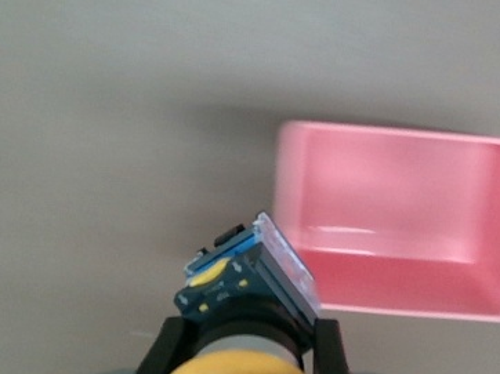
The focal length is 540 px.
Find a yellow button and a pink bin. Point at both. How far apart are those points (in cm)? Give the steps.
Yellow button: at (214, 271), depth ≈ 15.7 cm
Pink bin: at (408, 222), depth ≈ 37.3 cm
Difference in the image plane ≈ 10.5 cm
Depth difference = 37.3 - 15.7 = 21.6 cm
Total distance = √(difference in the image plane² + depth difference²) = √(10.5² + 21.6²) = 24.0 cm
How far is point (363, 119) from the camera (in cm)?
36.0
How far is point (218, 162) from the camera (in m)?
0.37
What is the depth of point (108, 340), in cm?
39.1
